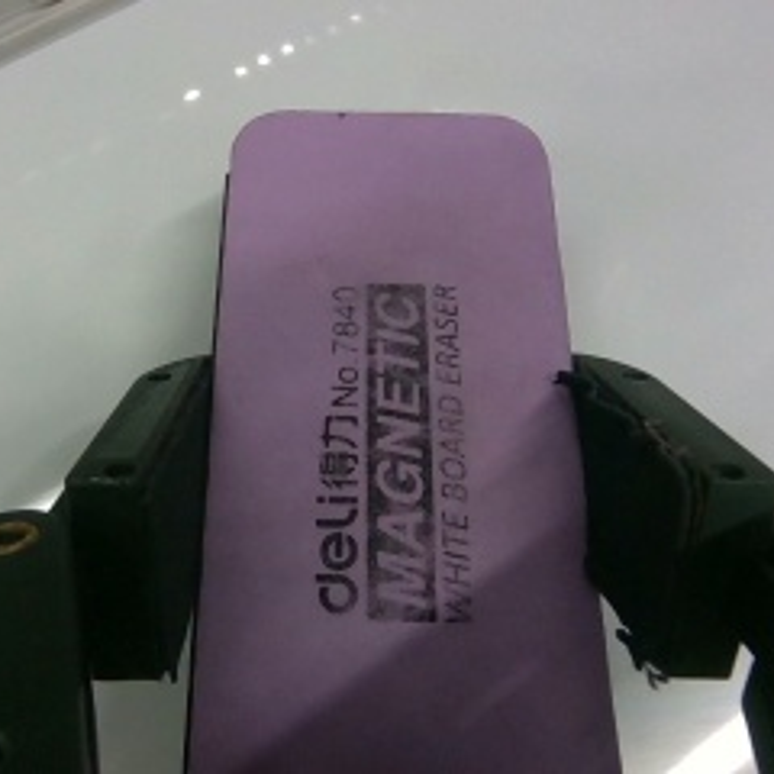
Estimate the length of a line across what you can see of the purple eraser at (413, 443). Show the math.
Actual size ≈ 4.4 cm
Edge pixels: (214, 443), (575, 443)
Size in pixels = 575 - 214 = 361 px
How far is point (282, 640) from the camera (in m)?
0.077
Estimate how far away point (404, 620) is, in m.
0.078
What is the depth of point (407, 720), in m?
0.075
